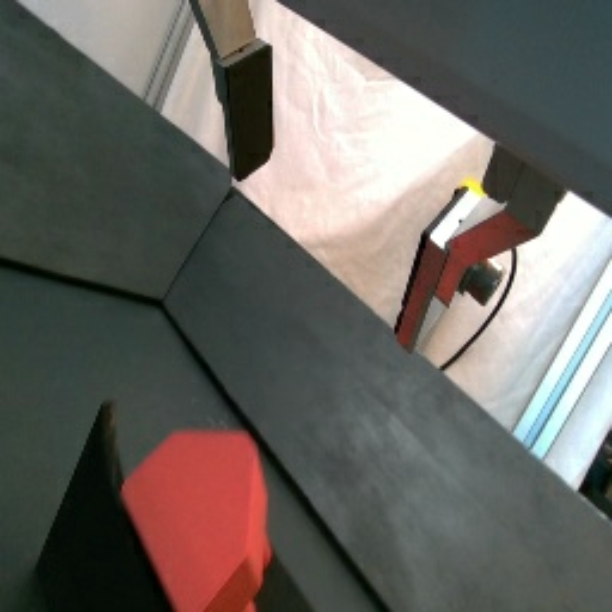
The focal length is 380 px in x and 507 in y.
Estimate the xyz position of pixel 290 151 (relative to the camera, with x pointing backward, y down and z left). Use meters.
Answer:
(-0.699, -0.220, 0.015)

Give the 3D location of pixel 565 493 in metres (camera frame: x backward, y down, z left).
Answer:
(-0.363, 0.136, -0.261)

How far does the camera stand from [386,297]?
582 mm

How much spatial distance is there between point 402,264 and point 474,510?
11.56 inches

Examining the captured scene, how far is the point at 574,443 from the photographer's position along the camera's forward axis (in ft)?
1.440

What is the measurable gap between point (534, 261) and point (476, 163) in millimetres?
129

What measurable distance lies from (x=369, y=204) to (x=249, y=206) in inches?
7.62

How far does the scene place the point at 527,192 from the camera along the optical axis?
87 millimetres

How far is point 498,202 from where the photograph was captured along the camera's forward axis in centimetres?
9.4

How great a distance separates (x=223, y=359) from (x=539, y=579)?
1.142 ft

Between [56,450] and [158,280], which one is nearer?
[56,450]

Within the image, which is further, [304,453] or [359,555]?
[304,453]

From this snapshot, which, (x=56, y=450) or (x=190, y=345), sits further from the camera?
(x=190, y=345)

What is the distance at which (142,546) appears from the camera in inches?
5.91

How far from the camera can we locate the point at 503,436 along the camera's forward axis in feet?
1.299

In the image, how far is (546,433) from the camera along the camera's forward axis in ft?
1.405

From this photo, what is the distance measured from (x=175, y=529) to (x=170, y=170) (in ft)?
1.519

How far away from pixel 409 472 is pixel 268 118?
0.313 m

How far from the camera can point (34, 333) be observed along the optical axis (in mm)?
307

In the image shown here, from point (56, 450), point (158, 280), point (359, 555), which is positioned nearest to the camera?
point (56, 450)

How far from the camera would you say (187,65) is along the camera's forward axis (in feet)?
2.949

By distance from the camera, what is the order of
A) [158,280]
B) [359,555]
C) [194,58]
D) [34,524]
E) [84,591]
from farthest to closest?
[194,58] > [158,280] > [359,555] > [34,524] > [84,591]

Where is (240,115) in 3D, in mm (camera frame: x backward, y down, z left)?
(-139, -54, 22)
